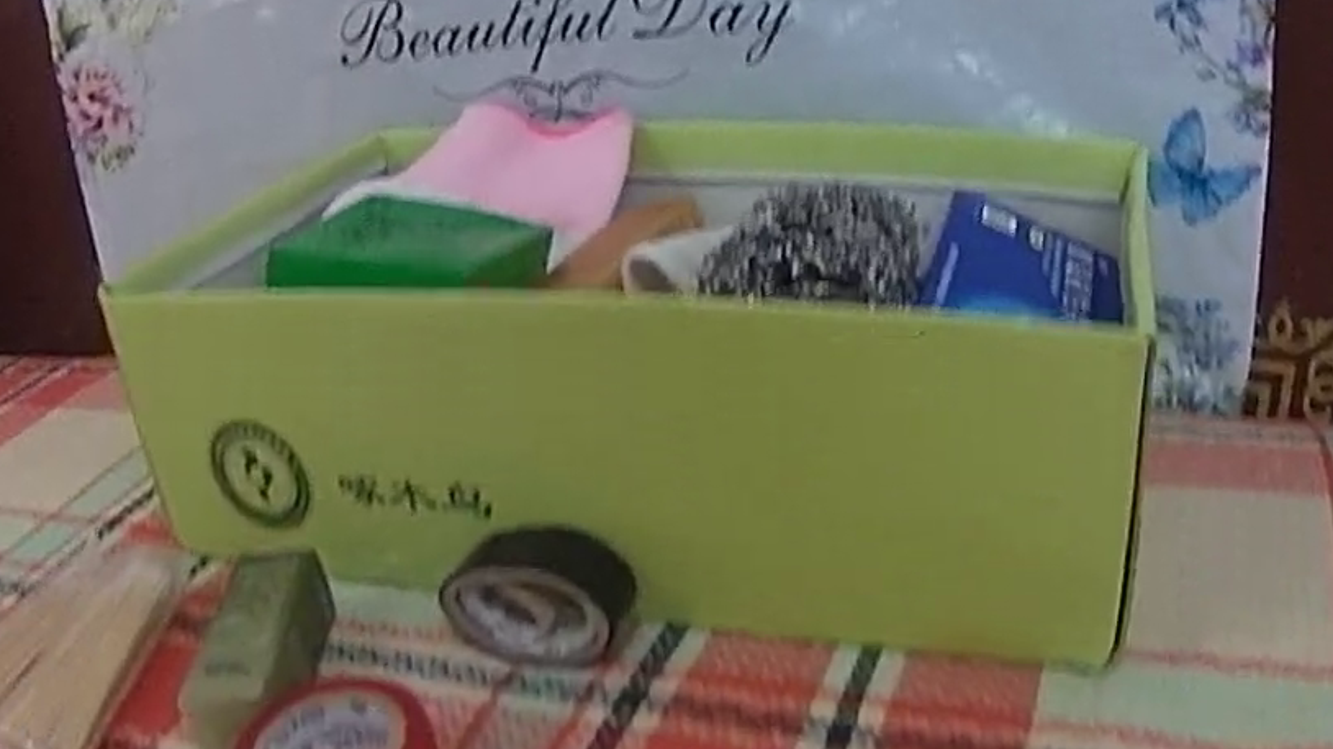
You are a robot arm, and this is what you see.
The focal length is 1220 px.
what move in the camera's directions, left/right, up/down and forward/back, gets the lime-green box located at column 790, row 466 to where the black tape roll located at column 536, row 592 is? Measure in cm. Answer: Left: 6 cm, down: 3 cm and forward: 2 cm.
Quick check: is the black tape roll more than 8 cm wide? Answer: No.
